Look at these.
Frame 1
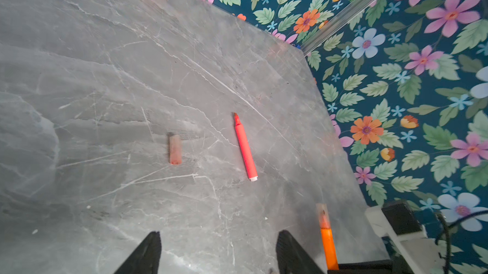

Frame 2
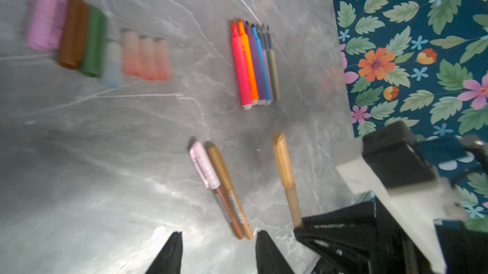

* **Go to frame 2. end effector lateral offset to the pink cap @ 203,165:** Left 1.8 cm
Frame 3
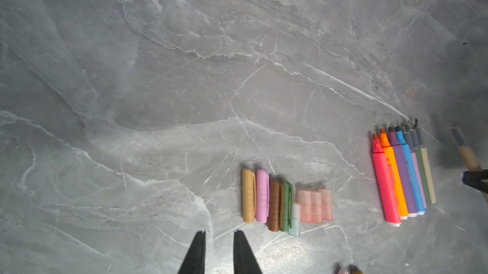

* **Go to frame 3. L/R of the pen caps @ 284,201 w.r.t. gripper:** Right
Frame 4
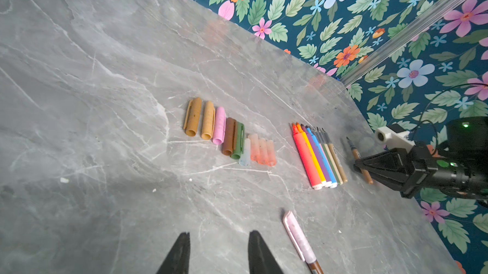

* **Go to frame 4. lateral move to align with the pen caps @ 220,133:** Right 0.2 cm
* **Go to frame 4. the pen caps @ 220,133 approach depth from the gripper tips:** 15.8 cm
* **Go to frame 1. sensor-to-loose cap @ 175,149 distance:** 24.9 cm
